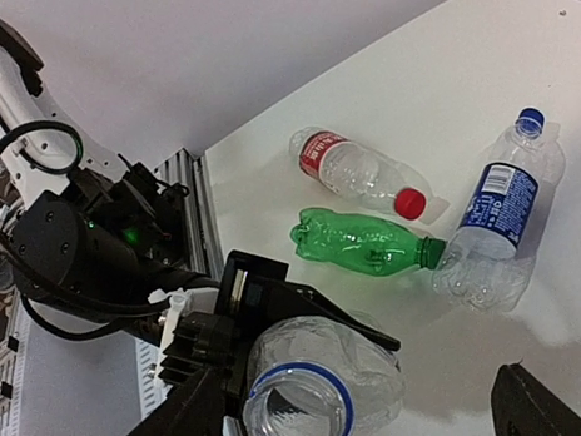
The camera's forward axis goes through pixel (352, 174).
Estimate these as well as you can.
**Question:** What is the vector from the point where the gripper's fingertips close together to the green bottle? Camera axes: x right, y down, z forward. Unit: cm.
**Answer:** (1.5, 1.8, 32.6)

